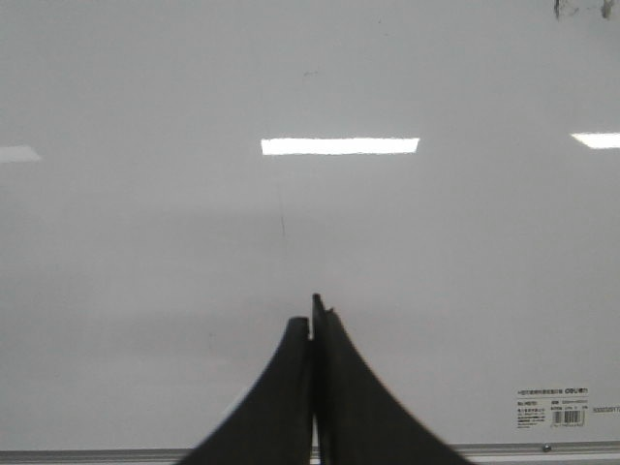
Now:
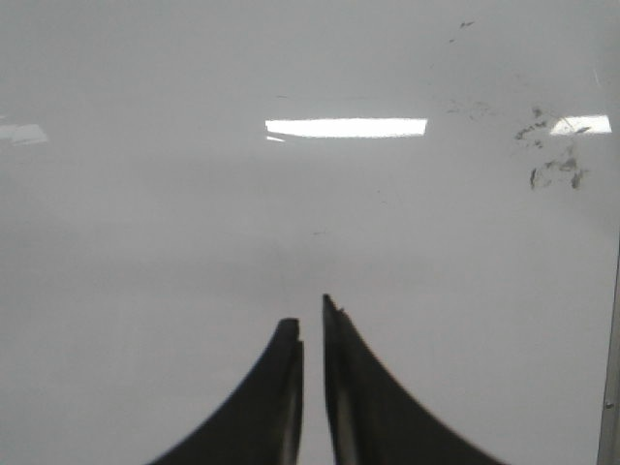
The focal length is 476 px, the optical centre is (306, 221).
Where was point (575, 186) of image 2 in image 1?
[606, 16]
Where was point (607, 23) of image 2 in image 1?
out of view
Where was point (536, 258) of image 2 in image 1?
[564, 102]
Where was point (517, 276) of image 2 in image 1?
[543, 124]
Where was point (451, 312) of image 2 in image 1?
[467, 170]
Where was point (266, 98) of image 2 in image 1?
out of view
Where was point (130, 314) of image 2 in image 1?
[84, 174]
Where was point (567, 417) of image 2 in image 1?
[607, 303]
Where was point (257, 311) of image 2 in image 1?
[236, 170]
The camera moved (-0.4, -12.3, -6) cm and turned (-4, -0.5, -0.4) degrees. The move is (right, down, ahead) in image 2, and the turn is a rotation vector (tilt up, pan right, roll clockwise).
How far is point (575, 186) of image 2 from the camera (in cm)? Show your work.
Same point in image 1: (606, 16)
Lens distortion: small
Corrected for the turn = (606, 16) rotated by (4, 0.5, 0.4) degrees = (624, -24)
Shift in y = -24 - 186 = -210 px
Pixels from centre = -24 - 221 = -245 px
Depth = (focal length * move down - pixels from centre * move ahead) / shift = (476 * (-12.3) - (-245) * (-6)) / (-210) = (-5854.8 - 1470) / (-210) = -7324.8 / (-210) = 34.9 cm
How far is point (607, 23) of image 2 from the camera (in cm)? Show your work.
Same point in image 1: out of view, so can't triangulate
Depth by eye: about 33.8 cm
